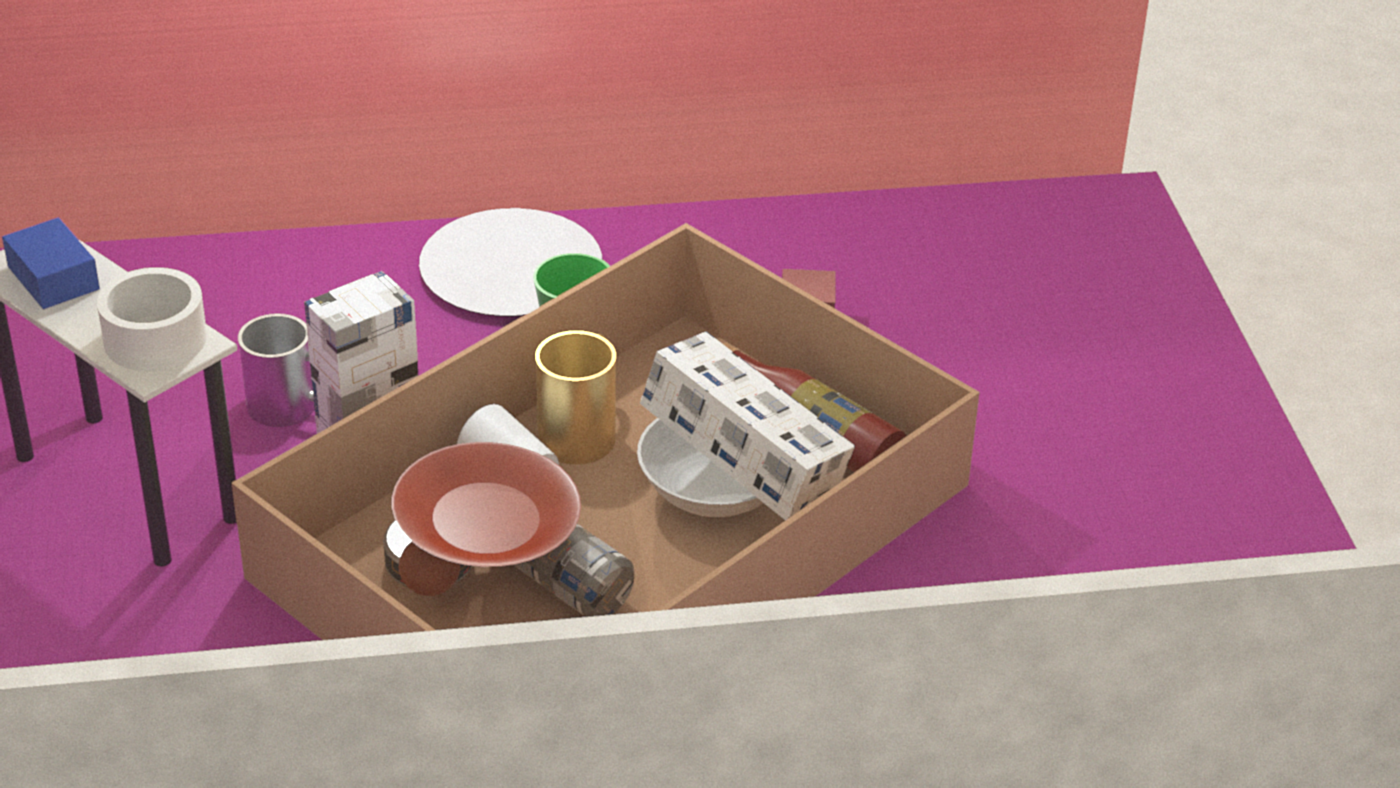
Looking through the camera, the block @ 51,263 is about 2.27 m away.
The depth of the mug @ 576,396 is 2.40 m.
In the real scene, the mug @ 576,396 and pixel 671,440 are separated by 0.11 m, point to point.
